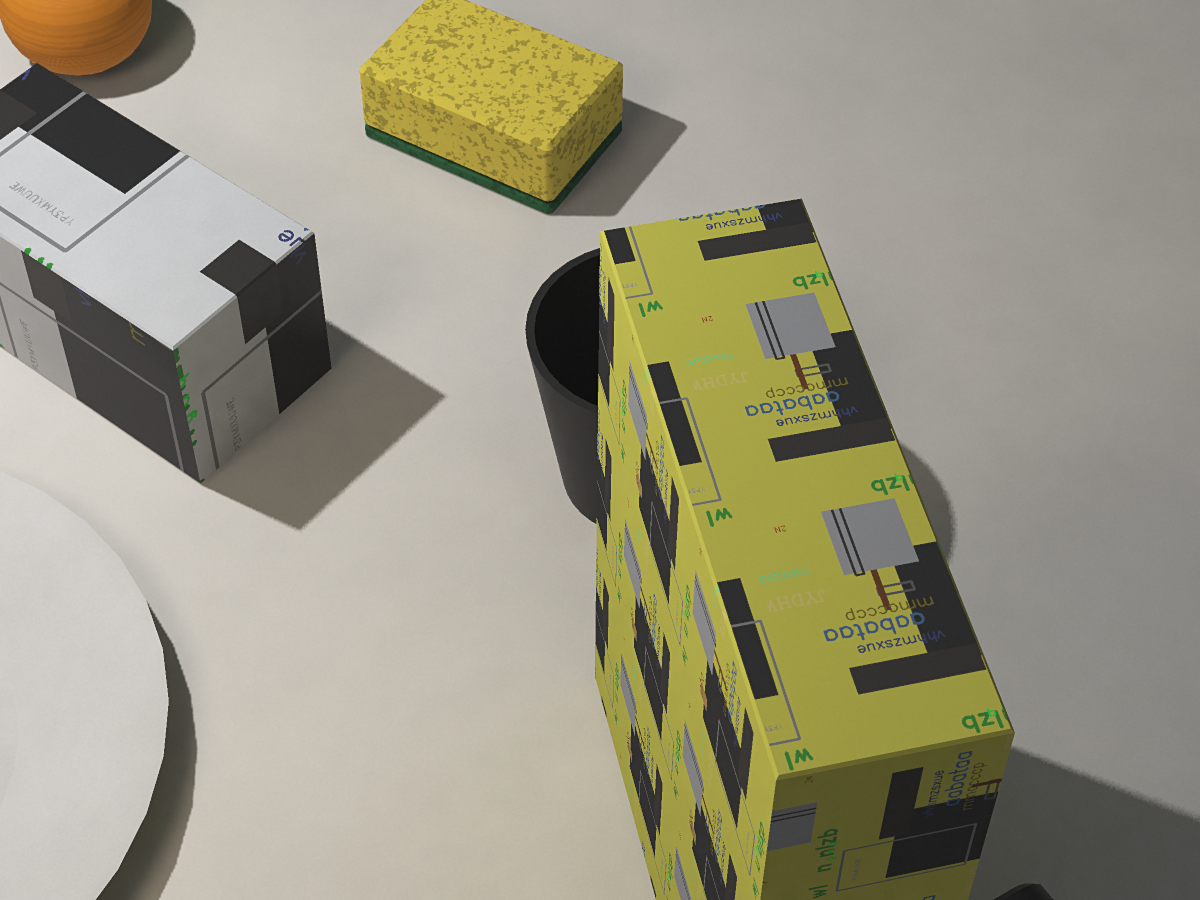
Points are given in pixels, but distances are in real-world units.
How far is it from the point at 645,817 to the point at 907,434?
0.655ft

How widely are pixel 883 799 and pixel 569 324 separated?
0.311m

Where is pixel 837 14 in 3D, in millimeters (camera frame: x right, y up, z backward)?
(101, 185, -987)

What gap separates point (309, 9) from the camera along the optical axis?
98.6 centimetres

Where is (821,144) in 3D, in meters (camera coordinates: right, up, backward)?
(0.089, 0.123, -0.938)

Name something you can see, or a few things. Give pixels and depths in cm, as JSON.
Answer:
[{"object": "box", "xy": [149, 278], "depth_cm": 78.9}]

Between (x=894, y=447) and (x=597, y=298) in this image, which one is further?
(x=597, y=298)

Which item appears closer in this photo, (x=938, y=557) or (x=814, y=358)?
(x=938, y=557)

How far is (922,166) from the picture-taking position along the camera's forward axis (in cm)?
93.1

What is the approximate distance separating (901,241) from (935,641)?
0.397 m

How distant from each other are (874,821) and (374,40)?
0.534 m

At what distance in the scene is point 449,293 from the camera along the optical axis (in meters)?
0.886

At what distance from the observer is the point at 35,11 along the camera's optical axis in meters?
0.919

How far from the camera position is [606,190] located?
92.1cm

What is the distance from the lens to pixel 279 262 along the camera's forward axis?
0.796 metres

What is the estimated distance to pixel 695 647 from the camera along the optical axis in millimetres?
578

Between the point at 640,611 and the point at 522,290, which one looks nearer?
the point at 640,611

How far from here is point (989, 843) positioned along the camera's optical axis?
0.741m
